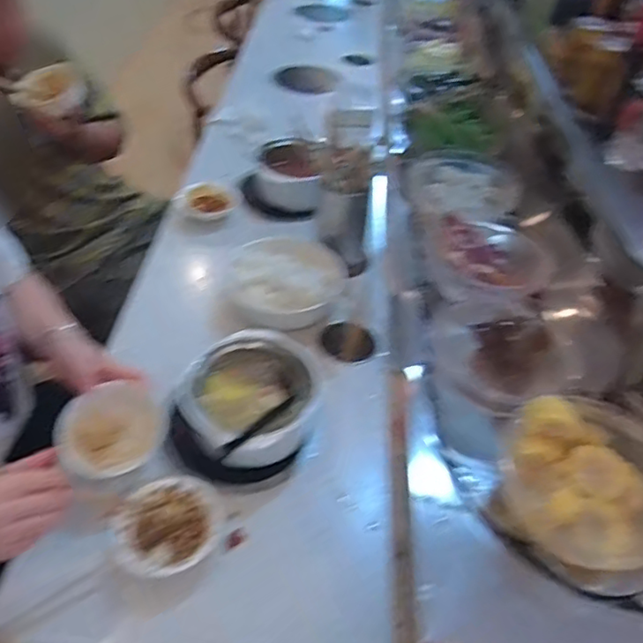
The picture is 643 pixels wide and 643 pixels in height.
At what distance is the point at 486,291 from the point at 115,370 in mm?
529

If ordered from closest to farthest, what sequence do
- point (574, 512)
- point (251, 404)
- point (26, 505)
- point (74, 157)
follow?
1. point (26, 505)
2. point (574, 512)
3. point (251, 404)
4. point (74, 157)

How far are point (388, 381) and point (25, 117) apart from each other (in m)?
0.807

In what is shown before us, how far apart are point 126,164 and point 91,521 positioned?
2.201m

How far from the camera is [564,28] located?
37.06 inches

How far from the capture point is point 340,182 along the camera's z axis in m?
0.964

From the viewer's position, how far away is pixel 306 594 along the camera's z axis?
2.415ft

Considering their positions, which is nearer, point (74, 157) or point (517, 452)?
point (517, 452)

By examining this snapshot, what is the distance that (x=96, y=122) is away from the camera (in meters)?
1.284

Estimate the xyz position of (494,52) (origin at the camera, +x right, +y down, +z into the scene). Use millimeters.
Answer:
(529, -822, 1814)

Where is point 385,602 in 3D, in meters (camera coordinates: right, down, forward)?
(0.075, 0.333, 0.713)

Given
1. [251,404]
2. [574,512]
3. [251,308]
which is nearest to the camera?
[574,512]

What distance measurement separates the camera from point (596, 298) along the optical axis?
95.7 cm

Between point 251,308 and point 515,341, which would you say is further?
point 251,308

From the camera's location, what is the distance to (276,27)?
222.3cm

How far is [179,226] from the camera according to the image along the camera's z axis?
1166mm

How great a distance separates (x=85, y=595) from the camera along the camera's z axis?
686mm

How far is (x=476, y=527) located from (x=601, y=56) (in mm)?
635

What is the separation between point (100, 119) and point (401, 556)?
1114 mm

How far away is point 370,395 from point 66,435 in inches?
15.99

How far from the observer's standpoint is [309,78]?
1618 millimetres

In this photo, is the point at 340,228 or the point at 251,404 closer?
the point at 251,404

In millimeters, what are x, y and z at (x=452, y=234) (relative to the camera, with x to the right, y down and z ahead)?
(216, -143, 978)
